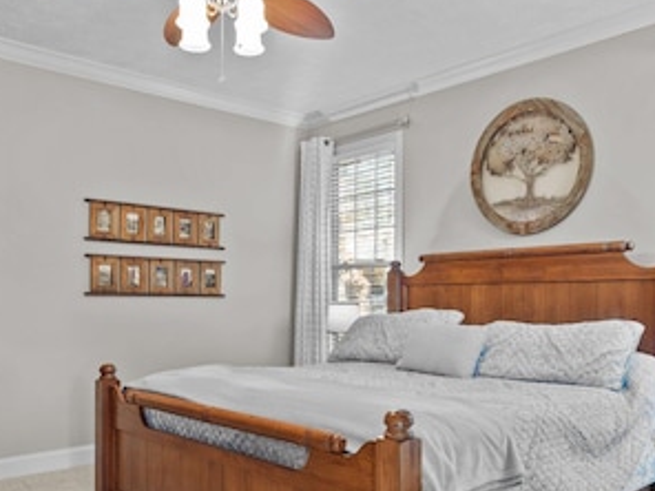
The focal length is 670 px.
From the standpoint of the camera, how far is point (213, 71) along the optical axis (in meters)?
4.69

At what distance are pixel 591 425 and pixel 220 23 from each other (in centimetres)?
285

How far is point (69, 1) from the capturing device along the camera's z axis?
365 centimetres

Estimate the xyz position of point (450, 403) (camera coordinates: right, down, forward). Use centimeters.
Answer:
(45, 58, 239)

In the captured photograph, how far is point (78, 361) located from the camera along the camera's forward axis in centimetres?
443

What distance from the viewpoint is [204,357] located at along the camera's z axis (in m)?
5.07

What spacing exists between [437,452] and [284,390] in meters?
0.87

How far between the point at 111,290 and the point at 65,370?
0.60 m

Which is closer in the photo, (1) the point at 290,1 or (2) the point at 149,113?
(1) the point at 290,1

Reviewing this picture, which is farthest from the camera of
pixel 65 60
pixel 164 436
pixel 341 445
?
pixel 65 60

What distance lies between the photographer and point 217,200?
5.21 m

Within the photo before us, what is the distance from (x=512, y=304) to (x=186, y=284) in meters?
2.36

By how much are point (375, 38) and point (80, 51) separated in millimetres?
1859

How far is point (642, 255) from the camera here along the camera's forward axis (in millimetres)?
3608

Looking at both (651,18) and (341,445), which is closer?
(341,445)

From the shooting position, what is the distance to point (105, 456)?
317 cm

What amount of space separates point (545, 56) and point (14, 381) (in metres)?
3.81

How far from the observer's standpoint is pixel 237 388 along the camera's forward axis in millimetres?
2744

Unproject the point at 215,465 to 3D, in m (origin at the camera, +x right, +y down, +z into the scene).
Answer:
(-0.42, 0.84, 2.49)

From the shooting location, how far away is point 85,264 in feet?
14.8

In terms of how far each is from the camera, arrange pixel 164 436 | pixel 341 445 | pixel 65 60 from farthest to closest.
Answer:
pixel 65 60
pixel 164 436
pixel 341 445

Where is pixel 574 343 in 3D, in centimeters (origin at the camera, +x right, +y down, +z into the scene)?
(117, 47, 314)

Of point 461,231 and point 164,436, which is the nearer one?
point 164,436
